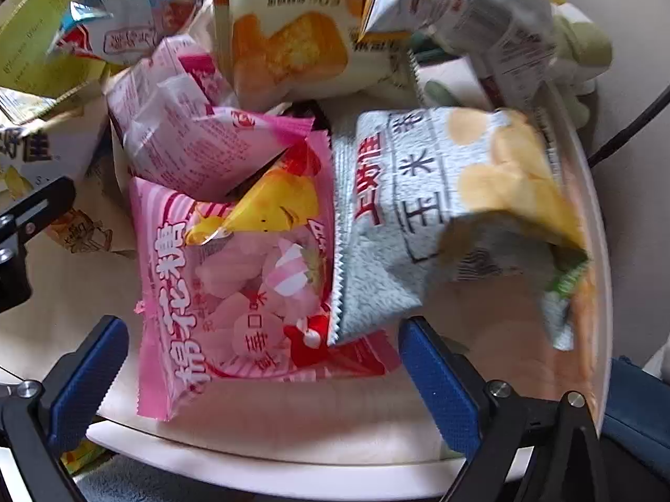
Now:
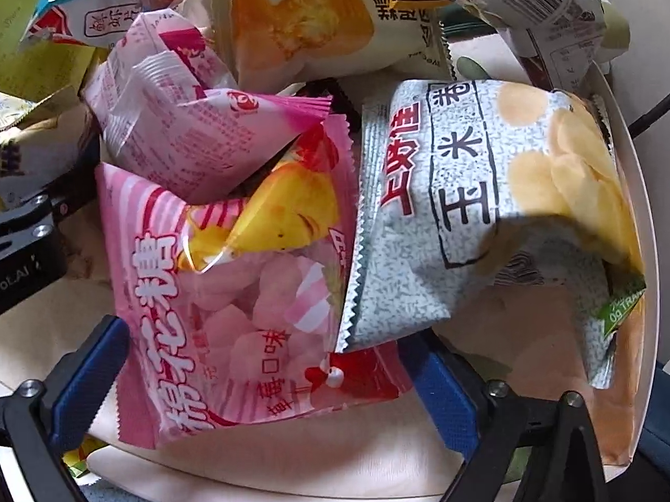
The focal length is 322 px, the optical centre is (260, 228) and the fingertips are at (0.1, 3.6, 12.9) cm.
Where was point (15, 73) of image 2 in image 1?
[37, 79]
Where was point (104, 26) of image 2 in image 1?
[121, 45]
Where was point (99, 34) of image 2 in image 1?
[116, 52]
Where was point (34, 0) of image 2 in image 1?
[55, 15]
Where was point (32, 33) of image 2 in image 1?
[58, 46]
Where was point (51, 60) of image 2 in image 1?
[69, 68]
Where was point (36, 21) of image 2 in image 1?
[63, 36]
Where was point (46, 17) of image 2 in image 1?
[72, 33]
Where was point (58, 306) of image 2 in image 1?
[68, 288]
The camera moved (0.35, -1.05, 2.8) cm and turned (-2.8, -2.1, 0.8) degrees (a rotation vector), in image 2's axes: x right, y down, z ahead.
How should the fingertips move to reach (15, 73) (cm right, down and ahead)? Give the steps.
In image 1: (37, 79)
Lens distortion: too large to triangulate
Estimated depth ≈ 16.0 cm
Right of the camera ≈ -17.6 cm
Down from the camera ≈ -11.1 cm
From the fingertips = (right, down, depth) - fingertips = (-17.6, -11.1, 16.0) - (0.1, 3.6, 12.9) = (-17.7, -14.7, 3.1) cm
If I closed now, would that point be between the fingertips? no
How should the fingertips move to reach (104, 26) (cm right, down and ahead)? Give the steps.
In image 1: (121, 45)
Lens distortion: too large to triangulate
Estimated depth ≈ 13.8 cm
Right of the camera ≈ -8.7 cm
Down from the camera ≈ -11.3 cm
From the fingertips = (right, down, depth) - fingertips = (-8.7, -11.3, 13.8) - (0.1, 3.6, 12.9) = (-8.8, -14.9, 0.9) cm
If I closed now, would that point be between the fingertips? no
